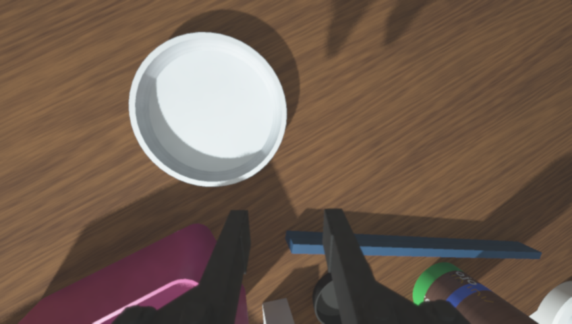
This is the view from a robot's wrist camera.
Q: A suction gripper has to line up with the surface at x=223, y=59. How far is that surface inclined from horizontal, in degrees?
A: about 0 deg
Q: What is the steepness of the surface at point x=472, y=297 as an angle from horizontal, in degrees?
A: about 90 deg
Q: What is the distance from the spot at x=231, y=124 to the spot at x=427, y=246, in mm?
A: about 216mm
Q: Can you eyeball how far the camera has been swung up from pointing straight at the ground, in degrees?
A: about 18 deg
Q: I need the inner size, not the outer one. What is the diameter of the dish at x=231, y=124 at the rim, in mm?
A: about 95mm
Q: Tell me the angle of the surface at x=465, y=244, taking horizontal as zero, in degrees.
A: about 90 deg
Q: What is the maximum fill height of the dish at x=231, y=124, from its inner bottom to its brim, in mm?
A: about 16mm
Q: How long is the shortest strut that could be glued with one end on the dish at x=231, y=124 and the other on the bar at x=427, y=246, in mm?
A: about 66mm
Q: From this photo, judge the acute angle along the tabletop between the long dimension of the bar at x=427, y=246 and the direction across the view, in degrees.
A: about 10 deg
